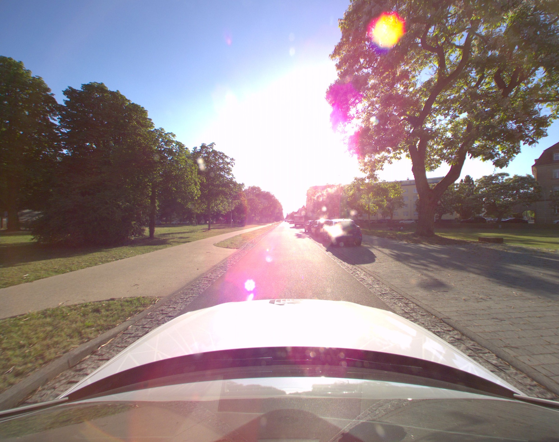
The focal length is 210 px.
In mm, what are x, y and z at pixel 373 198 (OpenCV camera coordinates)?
(9521, -2259, 22189)

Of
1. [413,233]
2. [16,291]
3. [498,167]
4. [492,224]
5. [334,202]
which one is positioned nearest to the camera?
[16,291]

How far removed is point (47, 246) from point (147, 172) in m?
5.57

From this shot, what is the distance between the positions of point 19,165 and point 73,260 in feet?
80.6

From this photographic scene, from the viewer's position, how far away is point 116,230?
9.65 m

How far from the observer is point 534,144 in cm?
885

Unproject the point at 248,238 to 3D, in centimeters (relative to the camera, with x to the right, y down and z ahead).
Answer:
(-275, 147, 1666)

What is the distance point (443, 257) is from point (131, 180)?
610 inches

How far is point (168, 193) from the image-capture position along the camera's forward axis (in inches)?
568

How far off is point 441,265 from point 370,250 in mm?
3504

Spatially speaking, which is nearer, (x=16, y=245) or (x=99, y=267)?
(x=99, y=267)

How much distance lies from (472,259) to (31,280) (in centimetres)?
1250

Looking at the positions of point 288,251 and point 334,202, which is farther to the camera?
point 334,202

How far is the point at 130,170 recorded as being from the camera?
1131 centimetres

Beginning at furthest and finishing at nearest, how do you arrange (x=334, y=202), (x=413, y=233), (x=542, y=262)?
1. (x=334, y=202)
2. (x=413, y=233)
3. (x=542, y=262)

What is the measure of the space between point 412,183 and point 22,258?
89.9 metres

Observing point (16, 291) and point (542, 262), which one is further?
point (542, 262)

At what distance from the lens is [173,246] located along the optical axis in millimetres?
11297

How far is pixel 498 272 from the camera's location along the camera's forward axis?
17.6ft

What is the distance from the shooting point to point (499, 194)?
4060 centimetres

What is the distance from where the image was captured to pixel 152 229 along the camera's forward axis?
510 inches

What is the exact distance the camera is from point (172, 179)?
1198 cm

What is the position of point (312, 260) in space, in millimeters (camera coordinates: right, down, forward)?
(1097, 1512, 7951)
